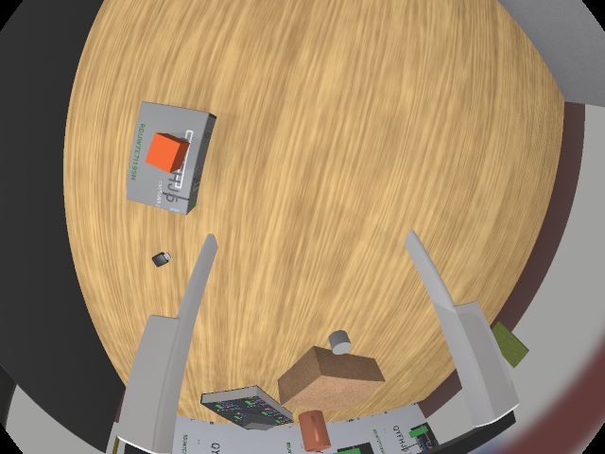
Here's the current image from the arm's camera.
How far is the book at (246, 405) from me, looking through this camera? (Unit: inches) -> 14.0 in
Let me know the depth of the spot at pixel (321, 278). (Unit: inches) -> 11.3 in
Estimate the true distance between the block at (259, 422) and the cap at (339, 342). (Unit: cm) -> 30.6 cm
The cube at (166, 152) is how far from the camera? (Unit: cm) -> 14.9 cm
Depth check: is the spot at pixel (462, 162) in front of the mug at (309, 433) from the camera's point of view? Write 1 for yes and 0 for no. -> 1
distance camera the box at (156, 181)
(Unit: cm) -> 17.8 cm
